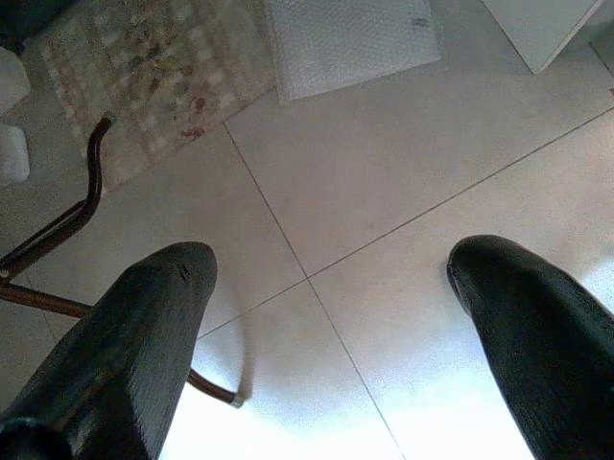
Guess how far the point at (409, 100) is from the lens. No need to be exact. 0.61 m
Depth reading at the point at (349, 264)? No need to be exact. 0.63 m
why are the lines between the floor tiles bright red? the lines between the tiles aren't red, they're dark and thin.
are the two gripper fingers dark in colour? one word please yes
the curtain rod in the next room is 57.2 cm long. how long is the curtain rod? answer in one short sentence the curtain rod is 57.2 cm long.
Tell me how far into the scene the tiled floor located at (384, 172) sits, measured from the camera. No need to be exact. 0.62 m
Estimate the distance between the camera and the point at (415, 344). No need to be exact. 0.60 m
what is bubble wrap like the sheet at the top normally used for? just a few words protecting fragile items
